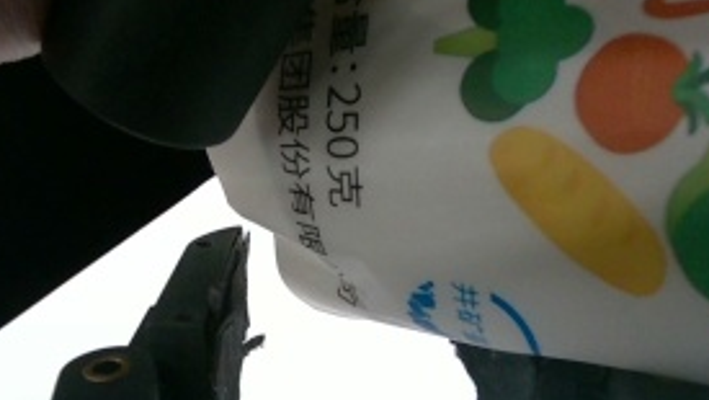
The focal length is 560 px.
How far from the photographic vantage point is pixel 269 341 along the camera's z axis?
0.299 metres

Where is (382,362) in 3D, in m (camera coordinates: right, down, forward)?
(0.013, 0.078, 0.265)

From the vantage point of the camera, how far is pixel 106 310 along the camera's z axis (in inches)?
14.85

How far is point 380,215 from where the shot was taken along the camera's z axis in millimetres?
75

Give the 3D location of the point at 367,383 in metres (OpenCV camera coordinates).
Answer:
(0.006, 0.084, 0.255)

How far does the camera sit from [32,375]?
1.068ft

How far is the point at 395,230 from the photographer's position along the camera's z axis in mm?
74

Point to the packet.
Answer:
(586,125)

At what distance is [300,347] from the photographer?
29.0cm

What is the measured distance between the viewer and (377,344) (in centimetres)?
27.8

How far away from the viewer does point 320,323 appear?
30.4 cm
